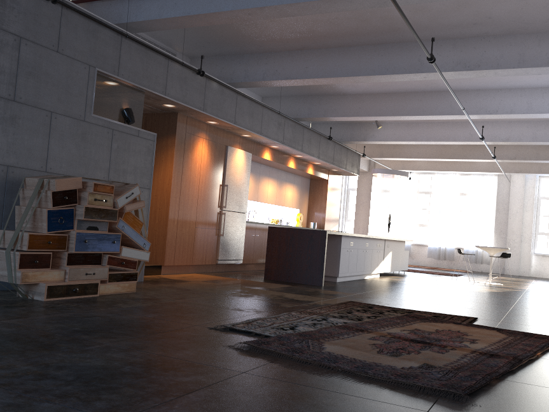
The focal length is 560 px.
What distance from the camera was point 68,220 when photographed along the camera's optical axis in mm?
5952

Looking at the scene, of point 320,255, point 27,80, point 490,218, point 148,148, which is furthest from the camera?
point 490,218

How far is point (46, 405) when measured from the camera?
2539mm

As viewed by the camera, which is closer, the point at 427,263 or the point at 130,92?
the point at 130,92

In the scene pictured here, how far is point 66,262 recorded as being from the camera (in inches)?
234

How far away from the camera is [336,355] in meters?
3.97

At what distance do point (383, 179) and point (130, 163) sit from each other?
56.1 ft

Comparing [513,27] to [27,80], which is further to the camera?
[513,27]

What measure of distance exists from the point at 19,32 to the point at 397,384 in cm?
531

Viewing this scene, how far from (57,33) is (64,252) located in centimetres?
256

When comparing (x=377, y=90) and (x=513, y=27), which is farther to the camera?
(x=377, y=90)

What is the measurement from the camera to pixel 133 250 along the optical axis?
6797 millimetres

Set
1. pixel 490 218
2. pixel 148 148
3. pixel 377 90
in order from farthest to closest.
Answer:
pixel 490 218 → pixel 377 90 → pixel 148 148

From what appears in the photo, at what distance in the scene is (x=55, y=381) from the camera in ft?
9.58

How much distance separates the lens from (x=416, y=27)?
8141mm

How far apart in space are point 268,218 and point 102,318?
9.57 m

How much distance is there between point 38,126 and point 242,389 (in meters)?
4.57

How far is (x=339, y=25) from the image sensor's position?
833cm

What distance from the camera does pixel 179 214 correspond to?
379 inches

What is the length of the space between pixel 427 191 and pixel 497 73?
1470 centimetres

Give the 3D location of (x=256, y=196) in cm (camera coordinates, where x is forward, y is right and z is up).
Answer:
(1316, -43, 22)

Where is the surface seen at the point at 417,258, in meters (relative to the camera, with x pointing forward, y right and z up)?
(22.54, 5.76, -2.12)

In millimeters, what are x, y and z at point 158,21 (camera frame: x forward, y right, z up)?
(7383, -1516, 2400)
